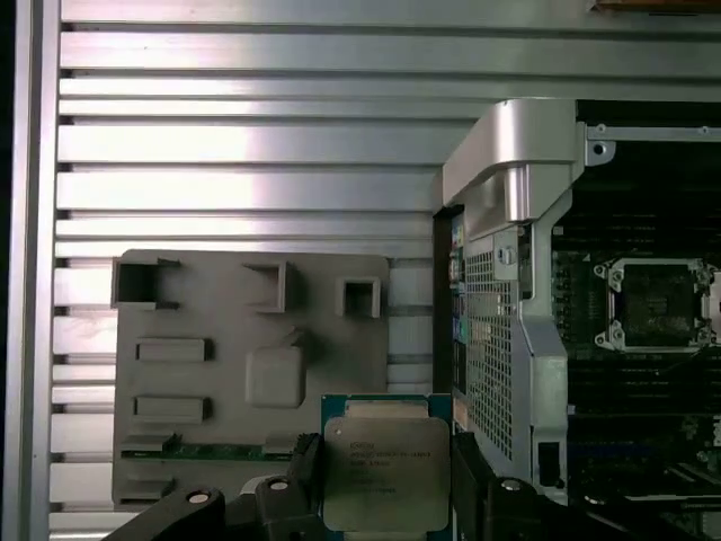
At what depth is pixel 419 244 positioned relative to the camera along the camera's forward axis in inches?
14.68

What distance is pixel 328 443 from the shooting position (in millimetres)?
153

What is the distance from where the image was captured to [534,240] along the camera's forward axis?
0.219 meters

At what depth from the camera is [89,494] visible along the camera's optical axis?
359 mm

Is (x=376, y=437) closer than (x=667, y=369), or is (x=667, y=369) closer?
(x=376, y=437)

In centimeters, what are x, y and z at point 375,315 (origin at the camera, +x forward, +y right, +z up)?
(32.5, 1.2, -2.8)

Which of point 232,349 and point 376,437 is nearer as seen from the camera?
point 376,437

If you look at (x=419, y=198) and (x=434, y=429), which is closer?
(x=434, y=429)

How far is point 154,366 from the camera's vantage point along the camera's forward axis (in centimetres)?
35.6

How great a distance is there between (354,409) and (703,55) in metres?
0.446

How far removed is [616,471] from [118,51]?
511mm

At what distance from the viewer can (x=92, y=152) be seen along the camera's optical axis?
368 millimetres

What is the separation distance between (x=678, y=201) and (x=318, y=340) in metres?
0.313

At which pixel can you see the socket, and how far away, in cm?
[656, 302], 35.5 cm

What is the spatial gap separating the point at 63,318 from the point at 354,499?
324 mm

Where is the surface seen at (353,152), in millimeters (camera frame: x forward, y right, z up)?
(373, -5, 103)

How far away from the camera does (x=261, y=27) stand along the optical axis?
37.5 cm

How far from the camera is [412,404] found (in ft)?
0.550

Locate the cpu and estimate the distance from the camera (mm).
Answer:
(385, 471), 151 mm
